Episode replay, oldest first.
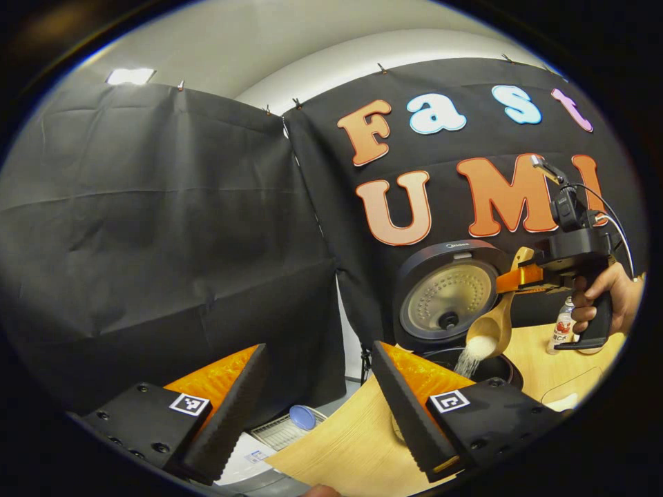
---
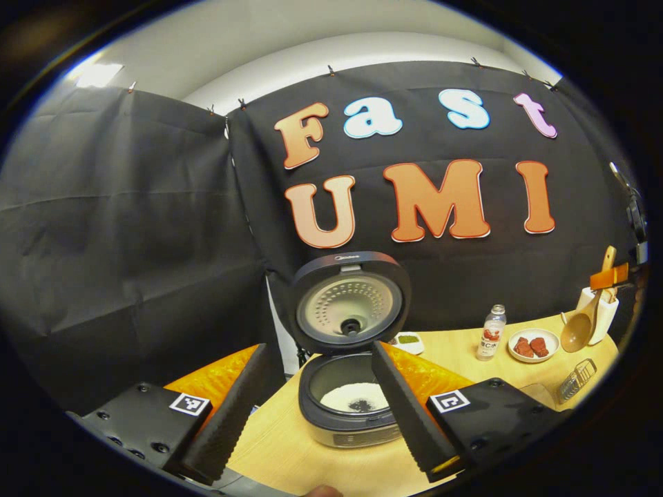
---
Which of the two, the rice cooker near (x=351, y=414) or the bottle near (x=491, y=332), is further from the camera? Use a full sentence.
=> From the camera's viewpoint, the farther of the rice cooker near (x=351, y=414) and the bottle near (x=491, y=332) is the bottle.
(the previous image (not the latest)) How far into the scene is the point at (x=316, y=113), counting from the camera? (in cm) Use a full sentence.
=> Along the camera's viewing axis, the point at (x=316, y=113) is 102.9 cm out.
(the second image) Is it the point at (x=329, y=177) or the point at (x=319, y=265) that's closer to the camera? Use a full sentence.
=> Comparing the point at (x=329, y=177) and the point at (x=319, y=265), the smaller distance from the camera belongs to the point at (x=319, y=265).
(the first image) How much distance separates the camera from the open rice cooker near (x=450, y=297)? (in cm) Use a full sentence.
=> Seen from the camera, the open rice cooker near (x=450, y=297) lies at a depth of 38.0 cm.
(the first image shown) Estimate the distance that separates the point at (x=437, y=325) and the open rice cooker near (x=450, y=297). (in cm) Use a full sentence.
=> distance from the point at (x=437, y=325) to the open rice cooker near (x=450, y=297) is roughly 8.4 cm
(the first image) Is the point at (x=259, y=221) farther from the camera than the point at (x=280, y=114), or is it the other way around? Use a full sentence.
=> Comparing how far the point at (x=259, y=221) and the point at (x=280, y=114) are from the camera, the farther is the point at (x=280, y=114).
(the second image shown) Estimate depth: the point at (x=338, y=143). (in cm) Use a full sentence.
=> The distance from the camera to the point at (x=338, y=143) is 84.0 cm.
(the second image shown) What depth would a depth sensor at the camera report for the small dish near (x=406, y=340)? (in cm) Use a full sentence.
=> The small dish near (x=406, y=340) has a depth from the camera of 72.5 cm.
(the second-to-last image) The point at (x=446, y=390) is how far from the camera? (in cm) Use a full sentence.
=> In camera coordinates, the point at (x=446, y=390) has a depth of 7.7 cm.
